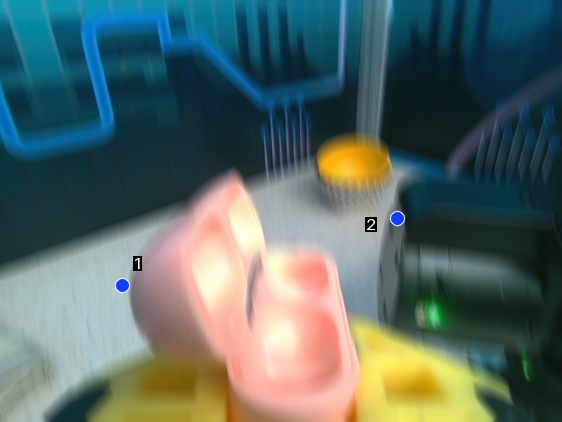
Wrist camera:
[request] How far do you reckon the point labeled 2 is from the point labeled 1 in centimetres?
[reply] 39.8
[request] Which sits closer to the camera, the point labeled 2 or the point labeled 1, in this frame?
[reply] point labeled 2
